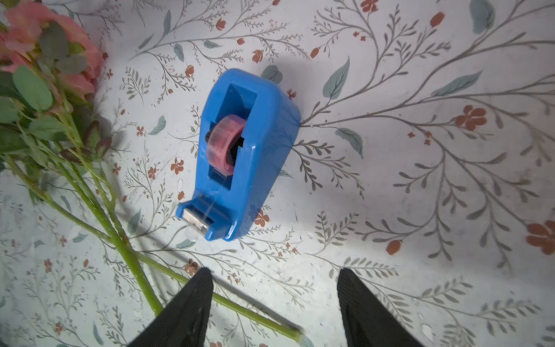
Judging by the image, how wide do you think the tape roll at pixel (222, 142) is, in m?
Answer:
0.019 m
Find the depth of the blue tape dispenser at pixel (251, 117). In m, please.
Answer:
0.124 m
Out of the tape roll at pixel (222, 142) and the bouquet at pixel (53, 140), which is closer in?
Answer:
the tape roll
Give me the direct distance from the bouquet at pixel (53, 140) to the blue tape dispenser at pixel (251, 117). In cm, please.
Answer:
26.1 cm
